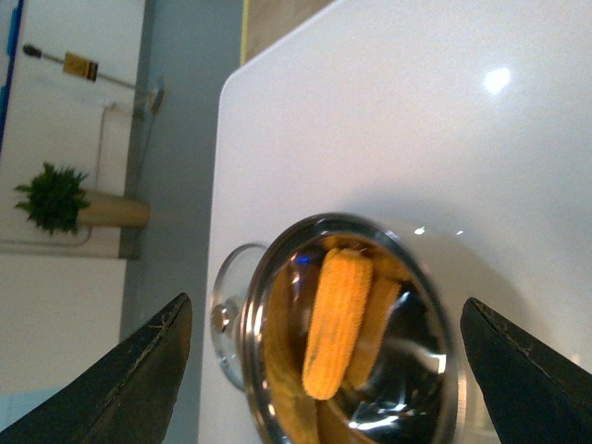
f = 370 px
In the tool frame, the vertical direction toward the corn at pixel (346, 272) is down.
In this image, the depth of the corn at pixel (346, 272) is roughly 34.1 cm.
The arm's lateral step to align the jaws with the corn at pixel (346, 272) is 3.8 cm to the right.
